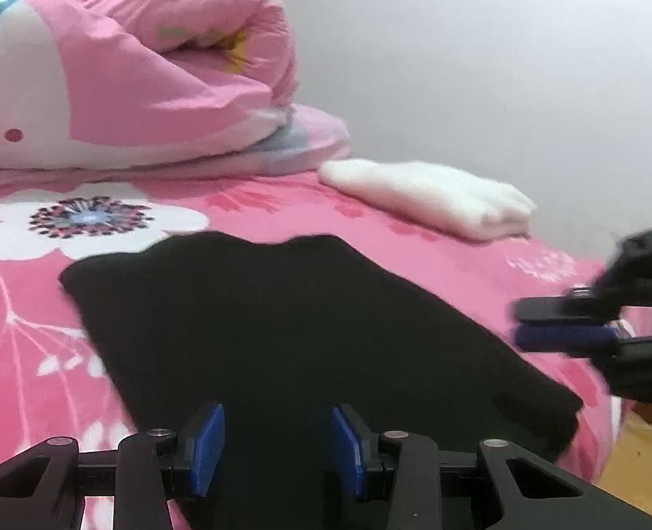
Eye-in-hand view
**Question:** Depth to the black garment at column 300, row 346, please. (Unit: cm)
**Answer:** 24.3cm

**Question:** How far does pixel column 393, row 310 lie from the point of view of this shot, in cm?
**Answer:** 30.2cm

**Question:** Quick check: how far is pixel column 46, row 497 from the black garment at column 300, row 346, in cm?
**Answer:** 18.5cm

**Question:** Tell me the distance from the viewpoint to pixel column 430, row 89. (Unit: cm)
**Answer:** 151.1cm

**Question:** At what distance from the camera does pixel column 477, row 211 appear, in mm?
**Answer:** 561mm

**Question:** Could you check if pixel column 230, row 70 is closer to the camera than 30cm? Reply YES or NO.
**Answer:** NO

